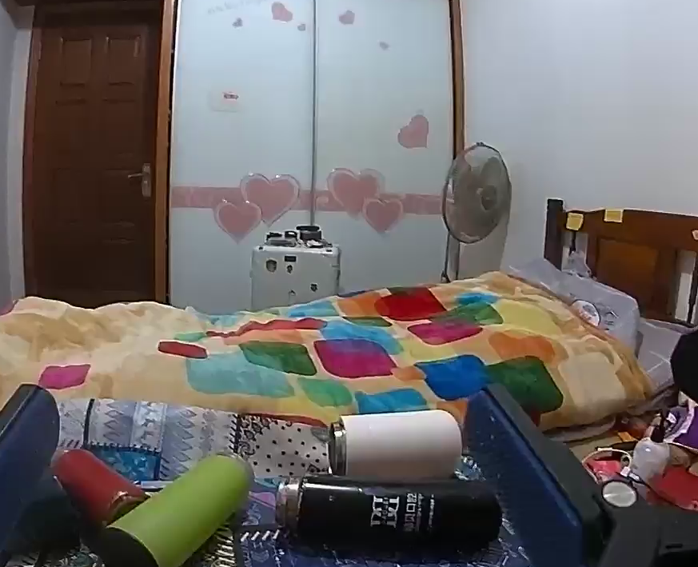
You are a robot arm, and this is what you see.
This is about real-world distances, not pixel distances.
**Question:** The spot at pixel (105, 153) to the spot at pixel (207, 550), how far?
**Answer:** ~271 centimeters

**Question:** The spot at pixel (328, 161) to the spot at pixel (482, 340), how far?
**Answer:** ~148 centimeters

**Question:** The spot at pixel (238, 36) to the spot at pixel (648, 230), how far?
**Answer:** ~196 centimeters

**Question:** How far from the camera would you say the spot at pixel (132, 289) is?
**Answer:** ~274 centimeters

**Question:** Which is farther away in this picture, the spot at pixel (482, 340) or the spot at pixel (328, 161)?
**Answer:** the spot at pixel (328, 161)

**Question:** What's the z-distance of the spot at pixel (238, 36) from the camera?
**Answer:** ~212 centimeters

**Question:** I need to know which of the spot at pixel (648, 230) and the spot at pixel (207, 550) is farther from the camera.
**Answer:** the spot at pixel (648, 230)

